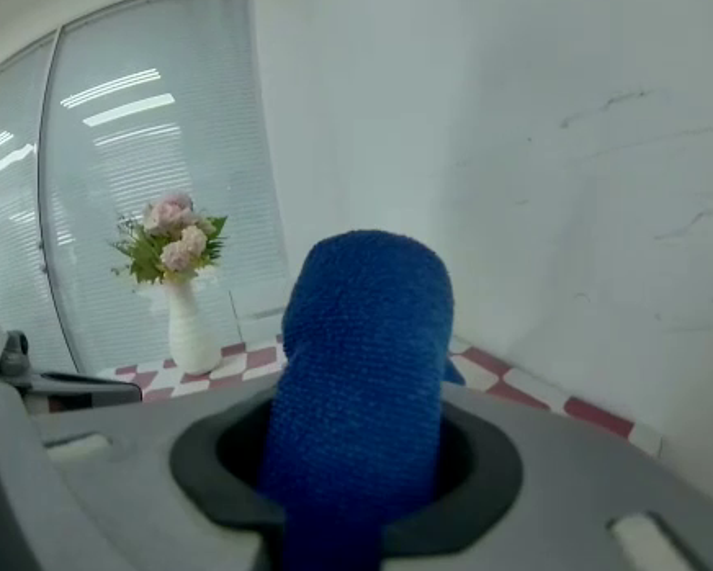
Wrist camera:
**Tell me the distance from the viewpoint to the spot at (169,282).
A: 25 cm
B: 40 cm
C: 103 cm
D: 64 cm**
B: 40 cm

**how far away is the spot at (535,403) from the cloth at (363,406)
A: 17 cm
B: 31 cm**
B: 31 cm

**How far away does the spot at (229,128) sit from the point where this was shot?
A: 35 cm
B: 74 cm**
B: 74 cm

